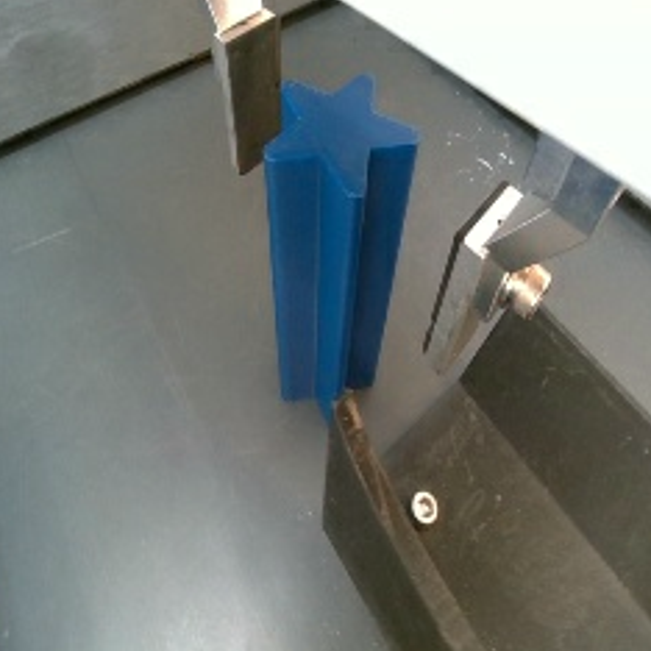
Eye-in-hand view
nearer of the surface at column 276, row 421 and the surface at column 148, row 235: The surface at column 276, row 421
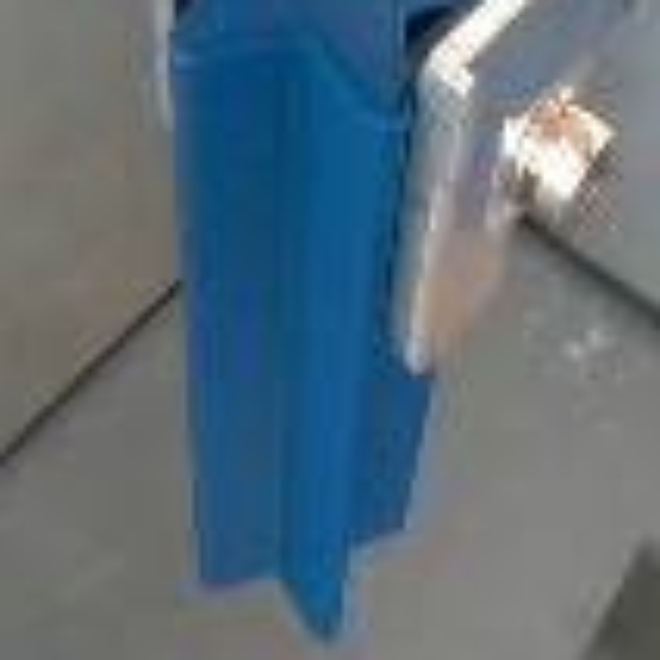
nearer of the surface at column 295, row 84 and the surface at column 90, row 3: The surface at column 295, row 84
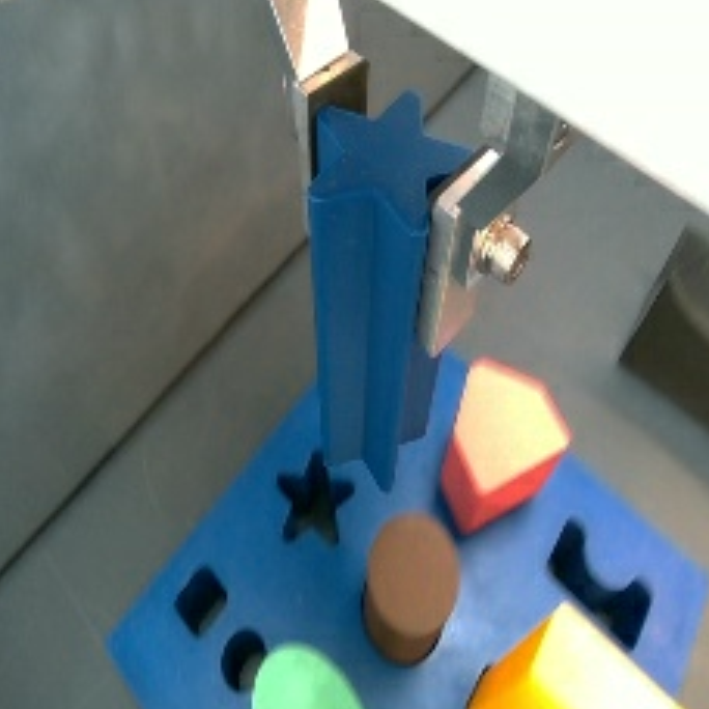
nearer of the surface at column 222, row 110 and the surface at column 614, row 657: The surface at column 614, row 657
